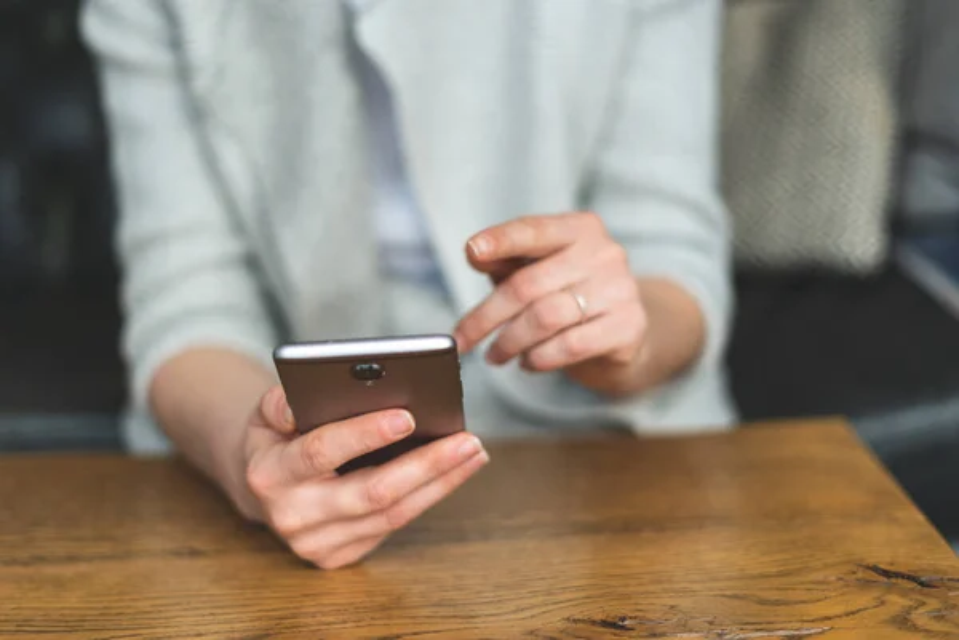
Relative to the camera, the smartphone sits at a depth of 68.8 centimeters.
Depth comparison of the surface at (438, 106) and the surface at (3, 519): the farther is the surface at (438, 106).
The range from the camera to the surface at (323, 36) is 94.3 centimeters.
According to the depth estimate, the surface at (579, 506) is 79.3 centimeters from the camera.
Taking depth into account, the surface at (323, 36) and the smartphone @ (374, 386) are 32.0 centimeters apart.
